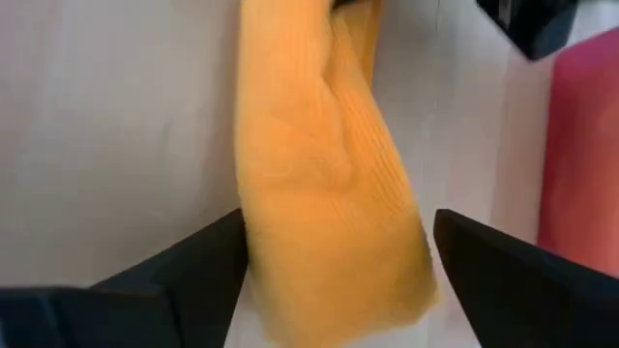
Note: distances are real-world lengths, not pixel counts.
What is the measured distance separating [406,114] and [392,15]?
0.052 meters

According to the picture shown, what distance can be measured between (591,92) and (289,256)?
0.260m

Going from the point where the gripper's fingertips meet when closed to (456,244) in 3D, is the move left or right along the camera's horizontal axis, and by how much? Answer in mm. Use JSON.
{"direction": "right", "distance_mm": 32}

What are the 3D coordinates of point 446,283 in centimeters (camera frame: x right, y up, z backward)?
(8.2, -6.7, -18.6)

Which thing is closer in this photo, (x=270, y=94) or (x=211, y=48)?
(x=270, y=94)

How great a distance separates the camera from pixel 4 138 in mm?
88

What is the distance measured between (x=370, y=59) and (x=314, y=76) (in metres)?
0.052

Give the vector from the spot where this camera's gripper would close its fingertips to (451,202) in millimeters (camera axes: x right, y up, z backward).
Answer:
(75, 0, -79)

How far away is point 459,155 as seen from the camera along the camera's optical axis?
192 mm

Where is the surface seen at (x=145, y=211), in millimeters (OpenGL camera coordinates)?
(-56, -13, -106)

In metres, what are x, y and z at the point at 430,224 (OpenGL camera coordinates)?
(0.070, -0.030, -0.178)

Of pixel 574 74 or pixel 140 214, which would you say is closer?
pixel 140 214

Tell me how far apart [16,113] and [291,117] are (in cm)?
7.9

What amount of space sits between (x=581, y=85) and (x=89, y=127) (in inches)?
12.05

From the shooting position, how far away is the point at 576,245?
215mm

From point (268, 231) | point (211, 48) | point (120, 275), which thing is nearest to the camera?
point (120, 275)

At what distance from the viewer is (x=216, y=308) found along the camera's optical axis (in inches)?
3.41

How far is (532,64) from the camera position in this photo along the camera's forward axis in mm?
237

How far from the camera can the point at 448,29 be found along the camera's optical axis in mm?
186

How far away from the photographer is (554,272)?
63 millimetres

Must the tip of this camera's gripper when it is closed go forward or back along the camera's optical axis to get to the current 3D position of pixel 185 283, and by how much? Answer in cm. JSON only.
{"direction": "back", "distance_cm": 4.1}

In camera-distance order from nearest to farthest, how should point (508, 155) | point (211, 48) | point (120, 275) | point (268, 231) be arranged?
point (120, 275) → point (268, 231) → point (211, 48) → point (508, 155)

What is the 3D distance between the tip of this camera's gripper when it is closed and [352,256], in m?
0.016

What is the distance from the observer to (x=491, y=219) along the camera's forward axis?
21.1 cm

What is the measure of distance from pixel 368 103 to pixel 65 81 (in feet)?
0.312

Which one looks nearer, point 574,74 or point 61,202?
point 61,202

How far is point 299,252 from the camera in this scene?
93 millimetres
